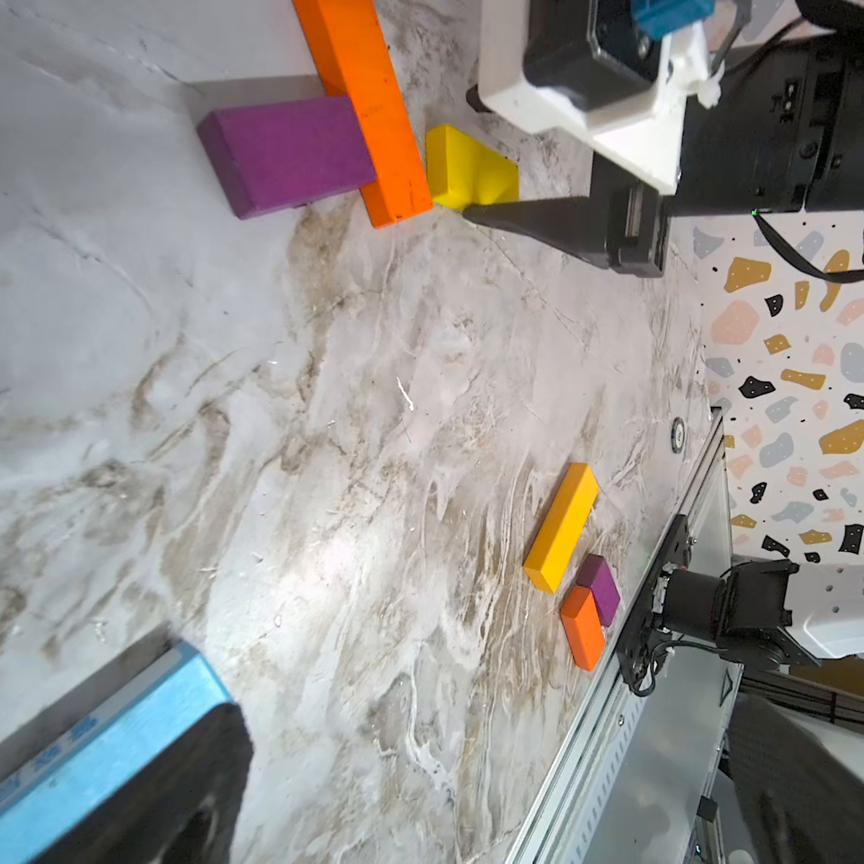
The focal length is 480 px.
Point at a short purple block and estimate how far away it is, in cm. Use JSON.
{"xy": [289, 151], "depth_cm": 17.3}
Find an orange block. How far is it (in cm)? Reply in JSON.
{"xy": [577, 613], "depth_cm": 36.9}
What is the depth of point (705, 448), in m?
0.672
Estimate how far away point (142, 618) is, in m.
0.159
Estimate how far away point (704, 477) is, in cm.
67.3
